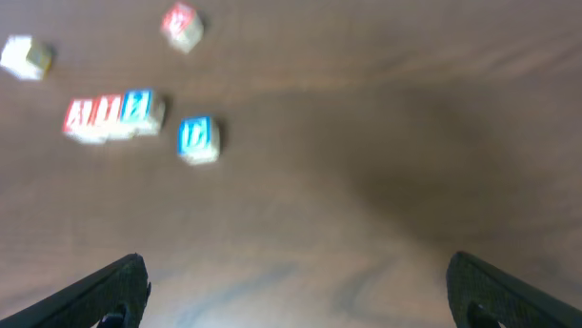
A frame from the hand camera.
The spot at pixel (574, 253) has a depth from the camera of 25 cm.
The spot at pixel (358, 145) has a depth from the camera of 31 cm.
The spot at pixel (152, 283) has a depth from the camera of 28 cm.
